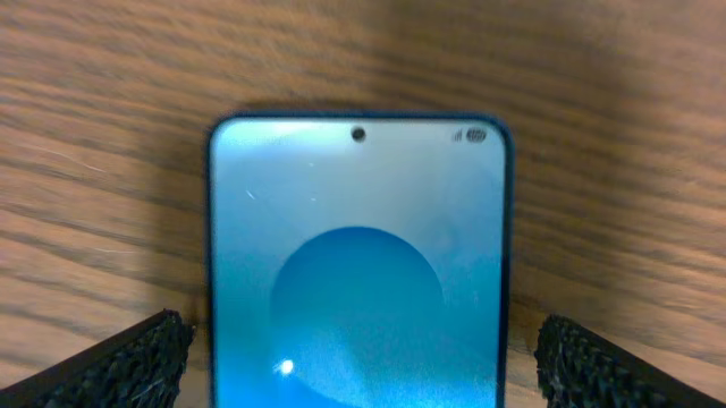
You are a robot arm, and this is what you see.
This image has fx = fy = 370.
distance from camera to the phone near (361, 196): 4 in
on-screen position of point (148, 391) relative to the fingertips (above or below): below
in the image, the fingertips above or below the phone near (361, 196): below
